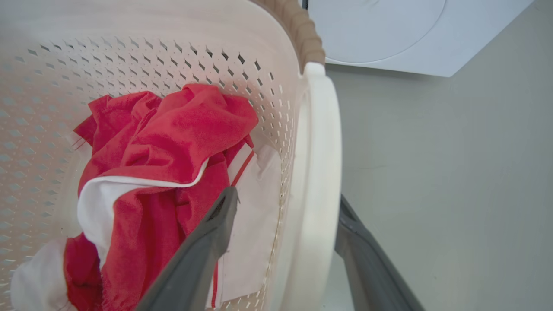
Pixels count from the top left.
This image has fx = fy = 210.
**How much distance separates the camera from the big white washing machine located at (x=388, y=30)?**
About 171 mm.

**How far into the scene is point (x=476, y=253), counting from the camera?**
Somewhere near 187 mm.

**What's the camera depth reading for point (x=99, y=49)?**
I'd estimate 141 mm.

